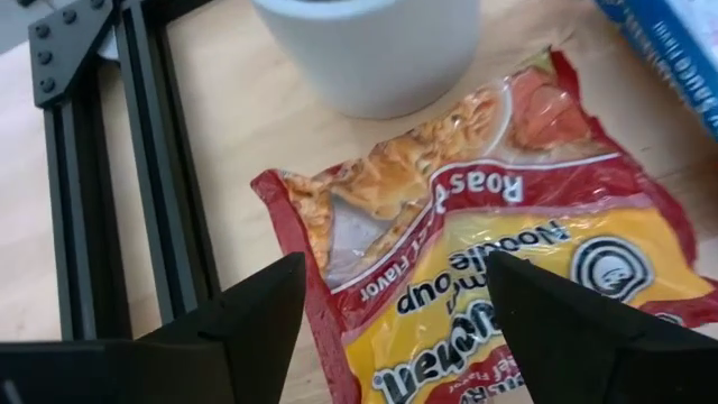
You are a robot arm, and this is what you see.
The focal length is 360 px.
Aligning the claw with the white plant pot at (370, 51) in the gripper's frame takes 1 cm left and 6 cm up.
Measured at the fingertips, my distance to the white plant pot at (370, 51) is 8 cm.
